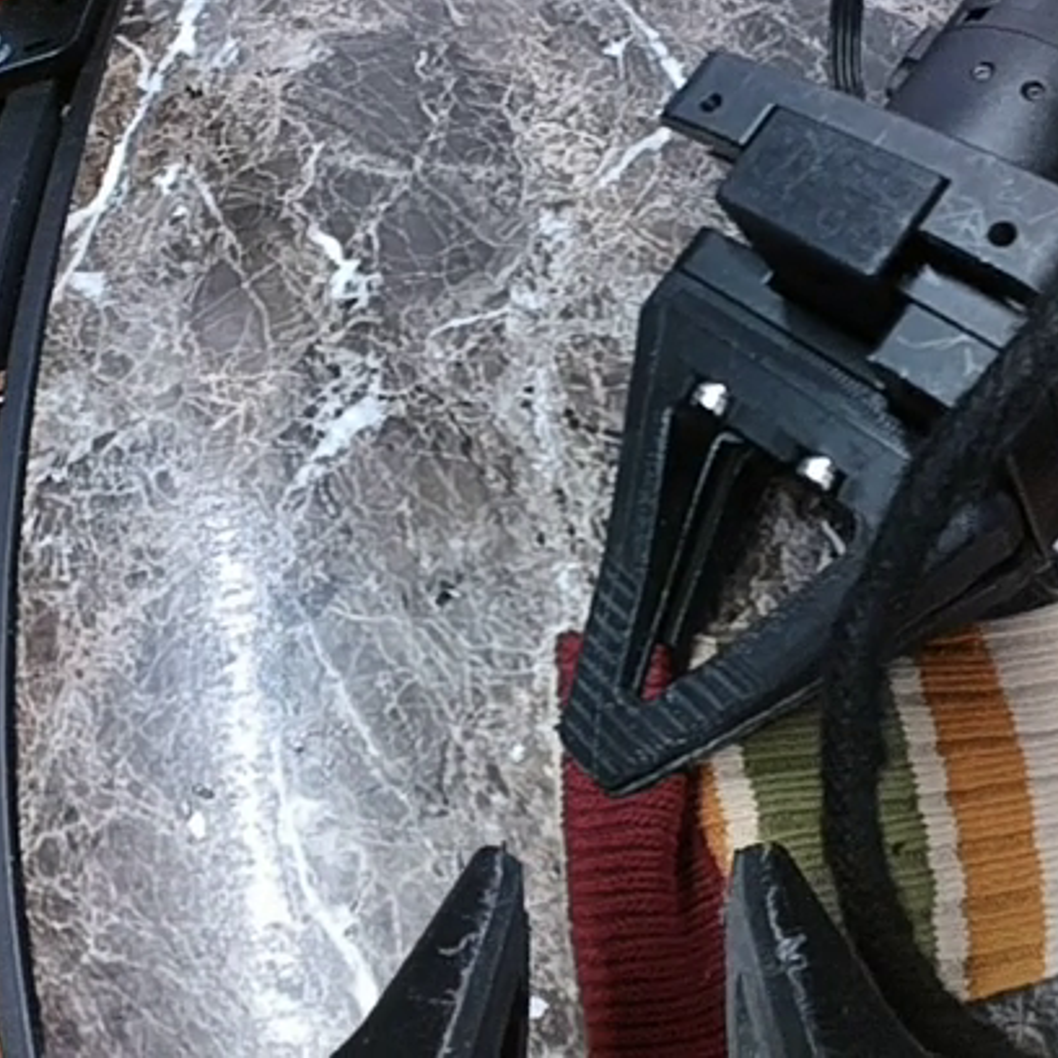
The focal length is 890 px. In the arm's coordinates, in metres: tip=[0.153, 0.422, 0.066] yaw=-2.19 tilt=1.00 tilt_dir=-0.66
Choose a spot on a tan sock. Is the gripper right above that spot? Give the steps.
Tan sock: at (1056, 825)
Where the gripper would land: (611, 900)
Offset right in the picture ≈ 0.087 m
Offset up in the picture ≈ 0.009 m
Picture right, in the arm's axes = (cos(yaw), sin(yaw)) = (cos(-2.19), sin(-2.19)) = (-0.580, -0.814)
Picture up, in the arm's axes = (-sin(yaw), cos(yaw)) = (0.814, -0.580)
Move = offset right × picture right + offset up × picture up = 0.087 × (-0.580, -0.814) + 0.009 × (0.814, -0.580) = (-0.043, -0.076) m
New position = tip + move = (0.153, 0.422) + (-0.043, -0.076) = (0.110, 0.346) m
Length of the move = √((-0.043)² + (-0.076)²) = 0.087 m
Lined up (within 0.02 m)? 0.087 ≥ 0.02, so no
